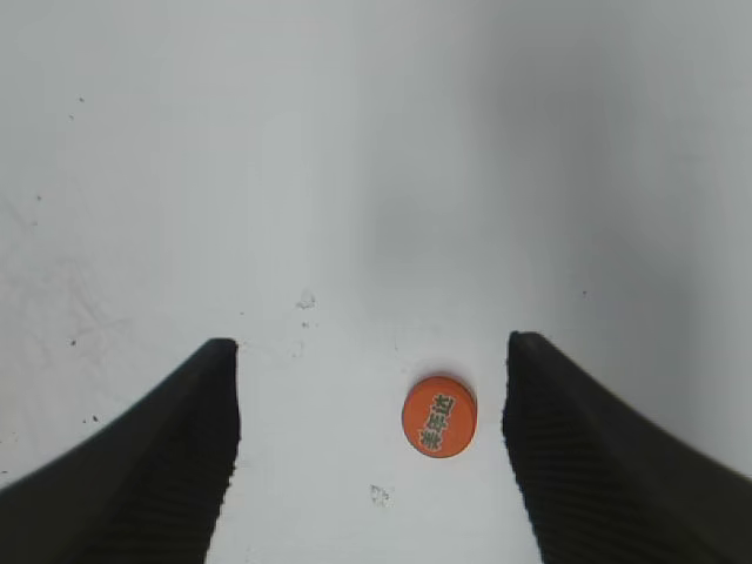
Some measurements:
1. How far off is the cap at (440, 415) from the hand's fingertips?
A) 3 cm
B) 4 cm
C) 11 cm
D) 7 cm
C) 11 cm
